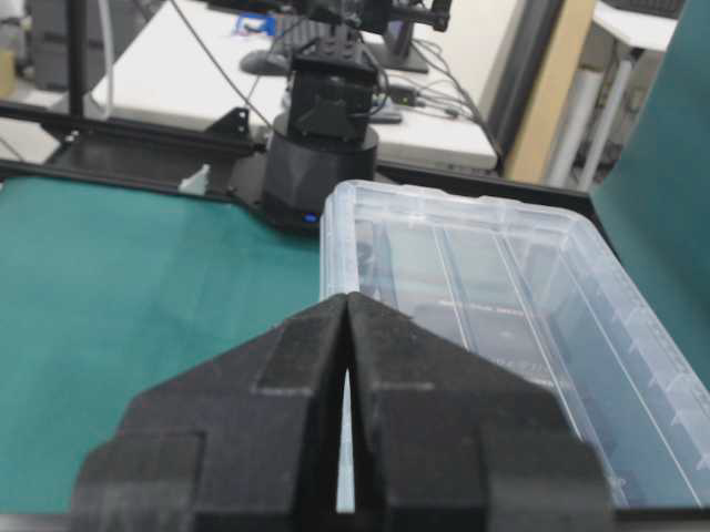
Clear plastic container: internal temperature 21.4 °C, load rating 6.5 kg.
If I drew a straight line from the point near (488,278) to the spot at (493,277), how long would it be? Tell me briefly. 0.3 cm
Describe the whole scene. Dark gripper fingers reach in from the bottom over a green work surface with a large clear plastic container on it. Behind it is a black robot base with a small blue light. In the background, a white desk holds a keyboard, a mouse and some cables.
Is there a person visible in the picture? No, nobody is visible.
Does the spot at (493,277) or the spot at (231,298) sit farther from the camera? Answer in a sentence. The spot at (231,298) is more distant.
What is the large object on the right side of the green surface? A clear plastic container
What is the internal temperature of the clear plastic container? 21.4 °C
